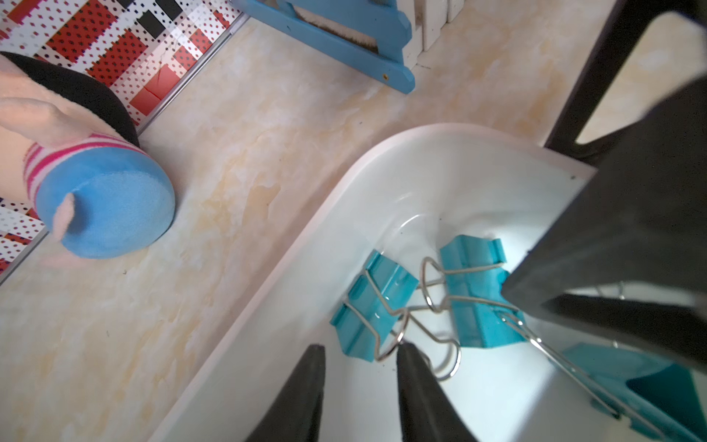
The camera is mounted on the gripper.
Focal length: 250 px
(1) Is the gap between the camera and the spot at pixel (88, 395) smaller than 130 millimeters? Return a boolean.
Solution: False
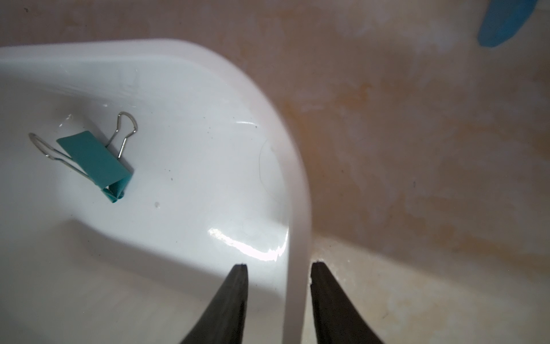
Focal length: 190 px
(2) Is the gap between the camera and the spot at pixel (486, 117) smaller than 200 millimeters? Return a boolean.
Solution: True
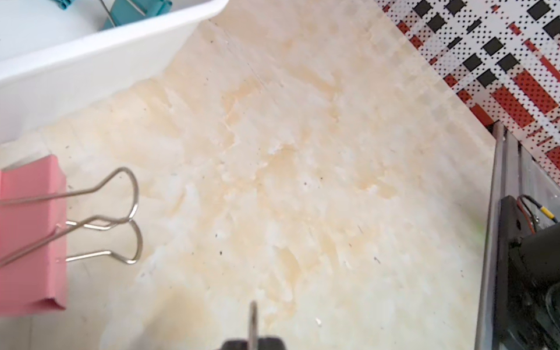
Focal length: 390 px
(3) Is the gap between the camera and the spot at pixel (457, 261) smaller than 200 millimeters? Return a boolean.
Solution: False
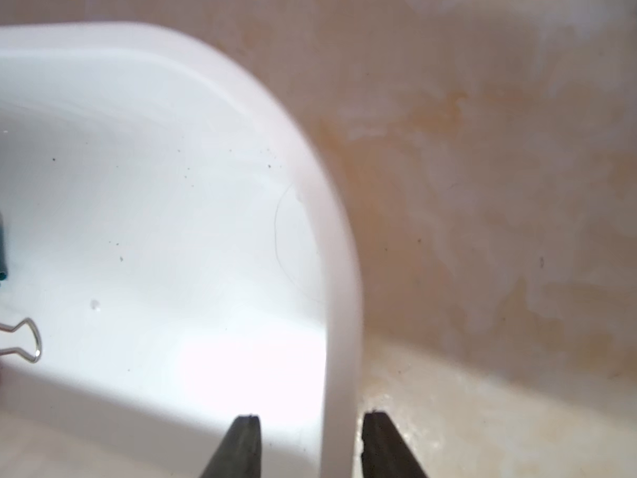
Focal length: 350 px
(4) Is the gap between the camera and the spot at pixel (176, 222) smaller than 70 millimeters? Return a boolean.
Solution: False
